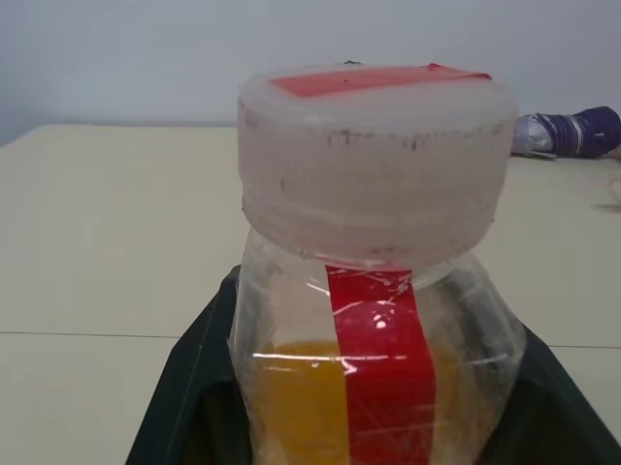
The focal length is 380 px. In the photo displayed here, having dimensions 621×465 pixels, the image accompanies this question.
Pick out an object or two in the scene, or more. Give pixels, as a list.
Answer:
- red-and-white cap (377, 161)

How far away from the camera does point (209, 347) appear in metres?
0.066

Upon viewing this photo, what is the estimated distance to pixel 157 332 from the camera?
8.90 inches

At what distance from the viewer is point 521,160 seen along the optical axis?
45.6 cm

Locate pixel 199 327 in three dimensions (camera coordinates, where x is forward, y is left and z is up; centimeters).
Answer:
(7.2, 2.1, -1.7)

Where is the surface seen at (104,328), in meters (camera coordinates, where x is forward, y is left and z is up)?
(0.229, 0.125, -0.056)

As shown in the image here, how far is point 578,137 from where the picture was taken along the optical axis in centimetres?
44.5

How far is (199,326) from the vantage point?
7.3cm

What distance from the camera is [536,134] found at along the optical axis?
44.6 centimetres

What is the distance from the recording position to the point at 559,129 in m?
0.446

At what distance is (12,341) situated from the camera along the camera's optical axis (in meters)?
0.221

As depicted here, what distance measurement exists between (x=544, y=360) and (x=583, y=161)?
495 mm

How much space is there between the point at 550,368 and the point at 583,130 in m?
0.490
